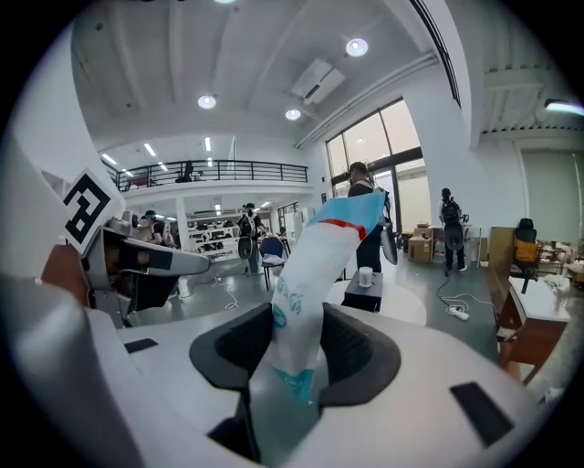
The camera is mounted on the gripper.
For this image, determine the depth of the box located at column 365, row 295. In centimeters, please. 50.0 centimeters
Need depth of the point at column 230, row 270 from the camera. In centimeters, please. 343.4 centimeters
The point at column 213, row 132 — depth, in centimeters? 430.8 centimeters
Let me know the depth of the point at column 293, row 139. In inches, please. 225.6 inches
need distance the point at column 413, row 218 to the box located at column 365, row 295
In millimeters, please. 4072 millimeters
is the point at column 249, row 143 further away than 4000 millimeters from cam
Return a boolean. True
